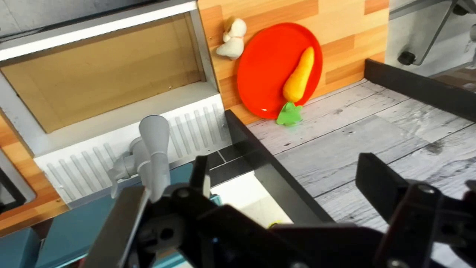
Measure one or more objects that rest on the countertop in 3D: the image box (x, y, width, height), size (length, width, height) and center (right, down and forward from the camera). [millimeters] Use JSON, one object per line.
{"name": "white dog figurine", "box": [216, 17, 31, 43], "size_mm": [60, 34, 44], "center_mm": [-11, -156, 447]}
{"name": "red plate", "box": [237, 23, 85, 96], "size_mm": [174, 157, 19], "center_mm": [77, -118, 511]}

